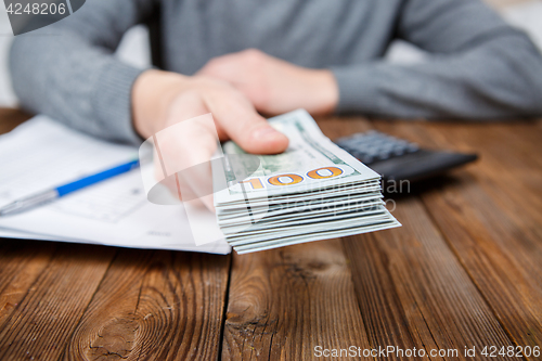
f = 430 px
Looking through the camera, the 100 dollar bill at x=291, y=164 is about 19 cm away.
